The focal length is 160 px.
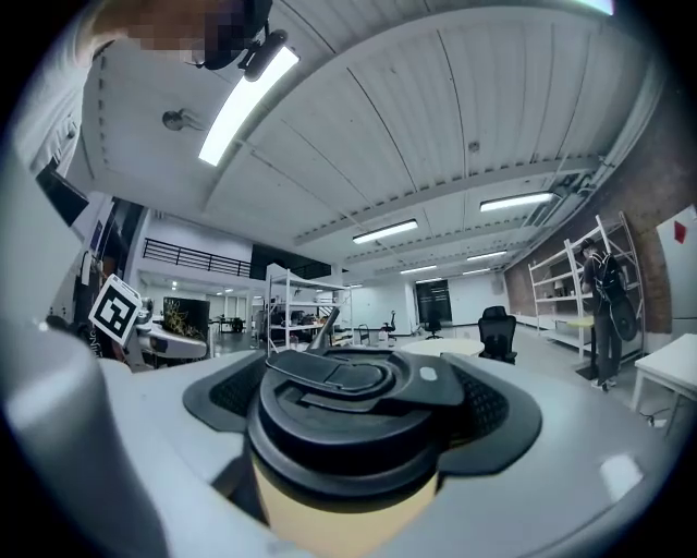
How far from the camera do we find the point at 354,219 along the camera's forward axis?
8.106ft

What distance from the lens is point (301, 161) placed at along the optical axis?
1550mm

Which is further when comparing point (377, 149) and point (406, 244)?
point (406, 244)

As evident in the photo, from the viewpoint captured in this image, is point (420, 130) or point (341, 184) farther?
point (341, 184)

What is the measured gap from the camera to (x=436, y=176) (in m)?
1.77

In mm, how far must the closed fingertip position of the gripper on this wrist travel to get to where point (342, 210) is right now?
2613

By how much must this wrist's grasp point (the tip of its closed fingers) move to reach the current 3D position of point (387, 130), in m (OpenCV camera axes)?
(0.325, -1.428, 1.116)

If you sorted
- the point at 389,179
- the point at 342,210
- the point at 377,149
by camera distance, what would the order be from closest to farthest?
1. the point at 377,149
2. the point at 389,179
3. the point at 342,210

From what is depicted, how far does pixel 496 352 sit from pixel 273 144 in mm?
3304

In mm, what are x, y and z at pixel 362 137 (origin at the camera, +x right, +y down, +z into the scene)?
(86, -1344, 1310)

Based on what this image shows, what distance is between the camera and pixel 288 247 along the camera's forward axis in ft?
10.67

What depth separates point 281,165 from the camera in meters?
1.55

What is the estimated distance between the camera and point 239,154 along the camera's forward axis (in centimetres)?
109.8

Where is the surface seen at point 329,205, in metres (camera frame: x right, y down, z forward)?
(-0.361, -1.079, 2.357)

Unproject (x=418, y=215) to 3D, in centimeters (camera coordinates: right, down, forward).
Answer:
(115.2, -107.8, 267.4)

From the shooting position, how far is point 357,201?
2302 millimetres

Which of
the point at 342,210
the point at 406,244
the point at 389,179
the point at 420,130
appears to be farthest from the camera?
the point at 406,244

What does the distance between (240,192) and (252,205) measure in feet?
1.05

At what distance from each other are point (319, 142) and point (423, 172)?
126.3 cm

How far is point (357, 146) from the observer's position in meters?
1.42

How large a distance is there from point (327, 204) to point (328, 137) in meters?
1.07

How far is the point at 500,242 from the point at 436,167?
3.74m

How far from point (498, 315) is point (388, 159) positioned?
2.21 m

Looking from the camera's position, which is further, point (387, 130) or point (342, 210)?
point (342, 210)

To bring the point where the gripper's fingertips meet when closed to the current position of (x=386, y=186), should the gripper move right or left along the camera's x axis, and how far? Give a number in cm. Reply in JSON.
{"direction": "right", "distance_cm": 44.7}

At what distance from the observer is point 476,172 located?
1.62m
